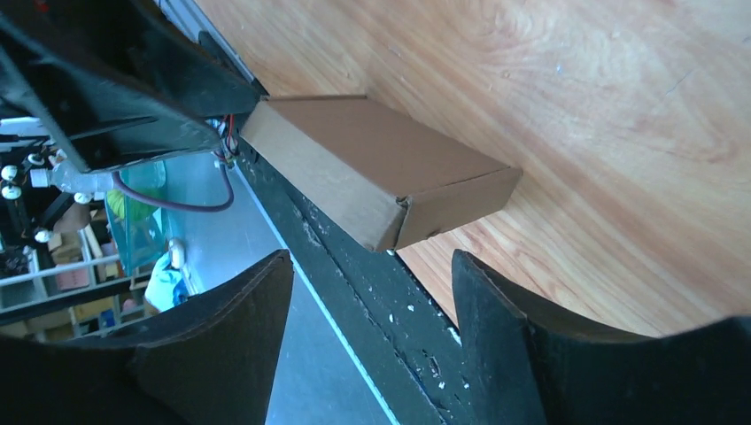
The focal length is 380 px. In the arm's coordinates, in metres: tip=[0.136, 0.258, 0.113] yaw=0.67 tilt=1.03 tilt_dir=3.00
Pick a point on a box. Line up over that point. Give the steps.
Box: at (398, 181)
Going straight down, the gripper lands at: (381, 249)
Error right in the picture ≈ -0.003 m
Error up in the picture ≈ 0.027 m
Picture right, in the arm's axes = (cos(yaw), sin(yaw)) = (cos(0.67), sin(0.67)) = (0.784, 0.621)
Picture up, in the arm's axes = (-sin(yaw), cos(yaw)) = (-0.621, 0.784)
Move = error right × picture right + error up × picture up = -0.003 × (0.784, 0.621) + 0.027 × (-0.621, 0.784) = (-0.019, 0.019) m
New position = tip + move = (0.136, 0.258) + (-0.019, 0.019) = (0.117, 0.277) m
Distance to move = √((-0.019)² + 0.019²) = 0.027 m
Lined up before moving (within 0.02 m)? 0.027 ≥ 0.02, so no
